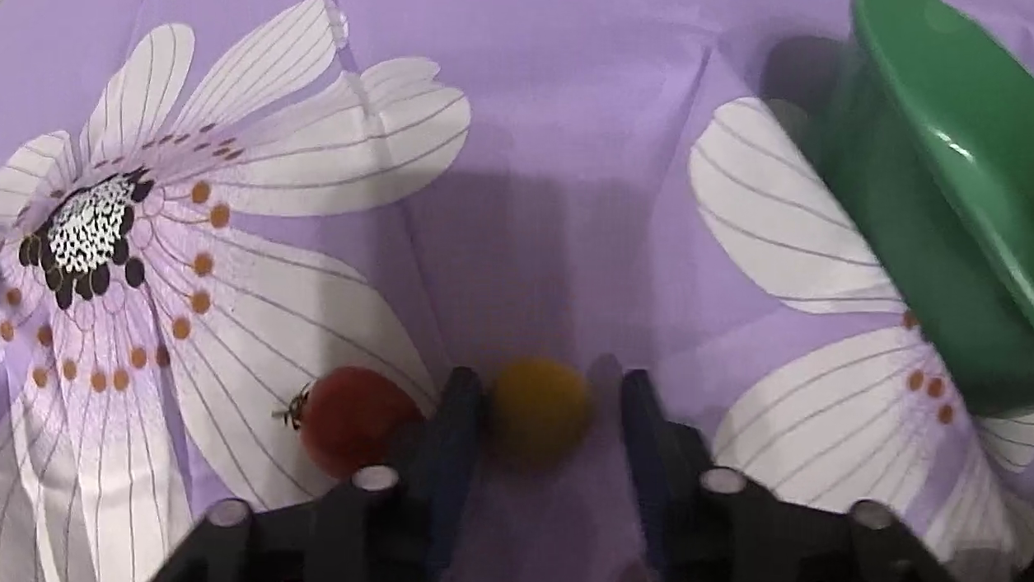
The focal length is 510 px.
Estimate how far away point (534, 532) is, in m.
0.115
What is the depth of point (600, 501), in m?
0.122
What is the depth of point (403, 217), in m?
0.132
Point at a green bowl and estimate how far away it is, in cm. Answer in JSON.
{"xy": [976, 259], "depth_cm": 10.3}
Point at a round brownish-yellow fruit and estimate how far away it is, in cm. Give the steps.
Position in the image: (541, 411)
Edge pixels: (489, 414), (592, 414)
Span in the image = 592 - 489 = 103 px
Real span: about 2.4 cm
Distance from the camera = focal length * real span / span in the image = 510 * 2.4 / 103 = 11.9 cm
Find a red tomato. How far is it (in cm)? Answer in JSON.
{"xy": [353, 408], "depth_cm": 10.3}
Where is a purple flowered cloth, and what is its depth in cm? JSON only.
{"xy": [409, 47], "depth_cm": 18.1}
